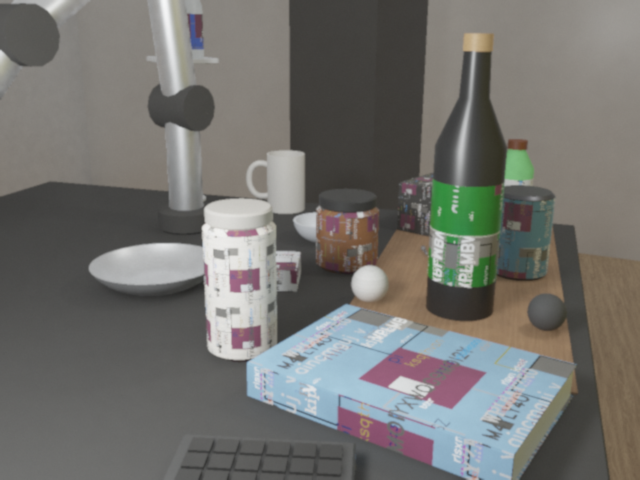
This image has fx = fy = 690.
[request] Determine the physical width of the jar located at 346,230. (Unit: millimeters)
[reply] The jar located at 346,230 is roughly 79 mm across.
[request] I need the length of the jar located at 346,230. (Unit: millimeters)
[reply] The maximum extent of the jar located at 346,230 is roughly 111 mm.
